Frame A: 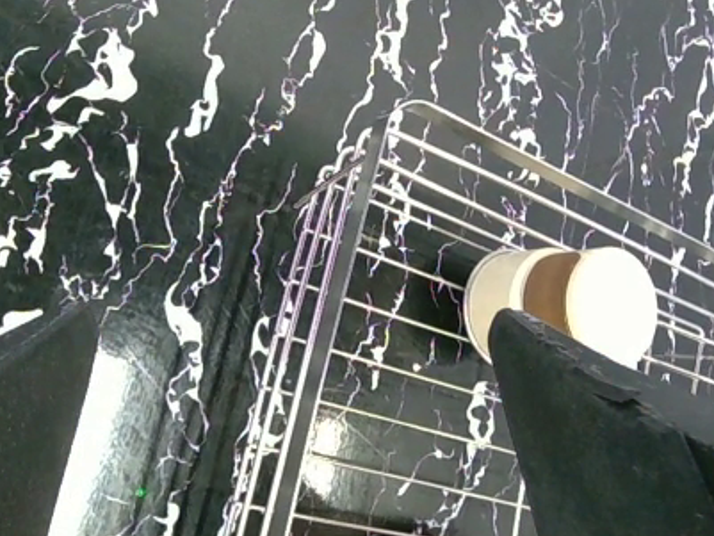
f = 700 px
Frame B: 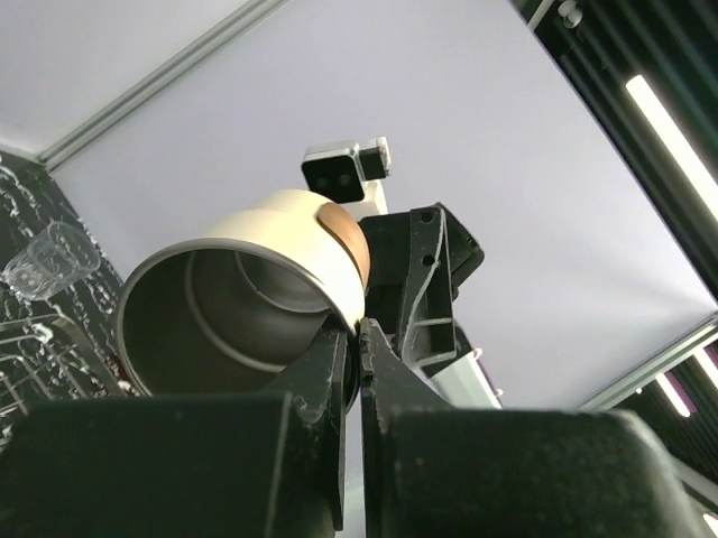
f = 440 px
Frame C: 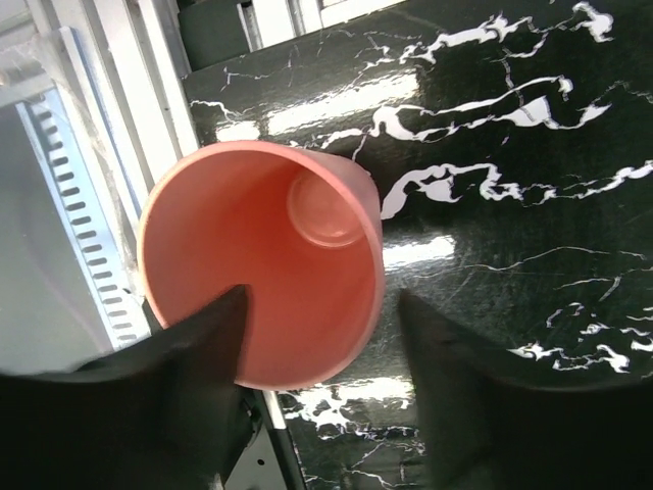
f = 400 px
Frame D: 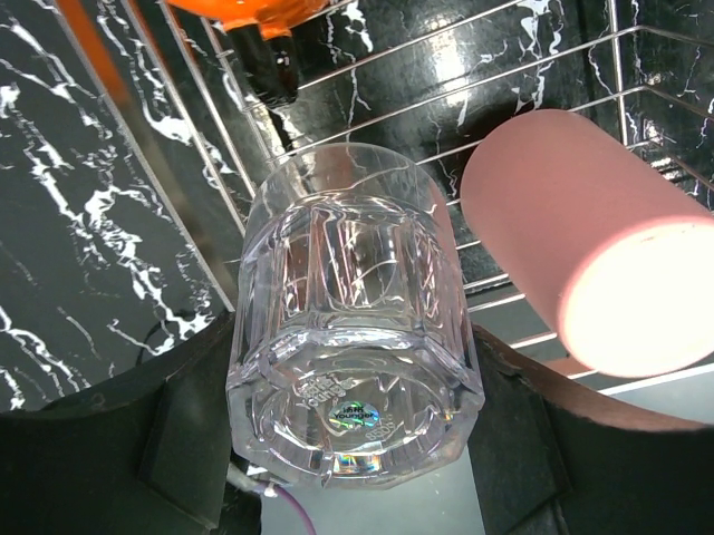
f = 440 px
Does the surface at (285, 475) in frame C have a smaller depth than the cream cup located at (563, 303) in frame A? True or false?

True.

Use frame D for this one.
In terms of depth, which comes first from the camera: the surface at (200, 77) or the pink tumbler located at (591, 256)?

pink tumbler located at (591, 256)

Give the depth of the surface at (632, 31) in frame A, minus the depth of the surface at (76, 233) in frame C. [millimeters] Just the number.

306

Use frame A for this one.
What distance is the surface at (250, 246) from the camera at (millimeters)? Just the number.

395

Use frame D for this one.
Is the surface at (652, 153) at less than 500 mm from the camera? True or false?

True.

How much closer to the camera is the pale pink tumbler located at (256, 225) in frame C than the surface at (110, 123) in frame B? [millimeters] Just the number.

665

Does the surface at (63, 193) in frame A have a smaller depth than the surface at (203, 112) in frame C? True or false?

False.

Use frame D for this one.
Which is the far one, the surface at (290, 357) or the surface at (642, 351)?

surface at (642, 351)

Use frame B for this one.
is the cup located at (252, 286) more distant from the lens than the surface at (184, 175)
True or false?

False.

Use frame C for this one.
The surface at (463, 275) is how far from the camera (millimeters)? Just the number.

246

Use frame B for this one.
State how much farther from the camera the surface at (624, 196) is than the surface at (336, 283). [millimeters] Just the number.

716

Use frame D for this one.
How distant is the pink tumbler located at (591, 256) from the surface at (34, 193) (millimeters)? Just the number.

336

